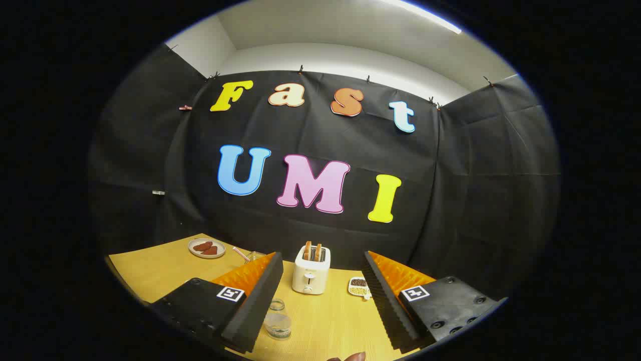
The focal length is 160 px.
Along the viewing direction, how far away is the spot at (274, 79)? about 87.3 centimeters
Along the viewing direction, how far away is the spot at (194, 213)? about 82.4 centimeters
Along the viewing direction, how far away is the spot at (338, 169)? about 82.3 centimeters
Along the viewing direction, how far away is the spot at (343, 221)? about 81.3 centimeters
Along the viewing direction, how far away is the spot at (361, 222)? about 81.3 centimeters
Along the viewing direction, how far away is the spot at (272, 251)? about 80.8 centimeters
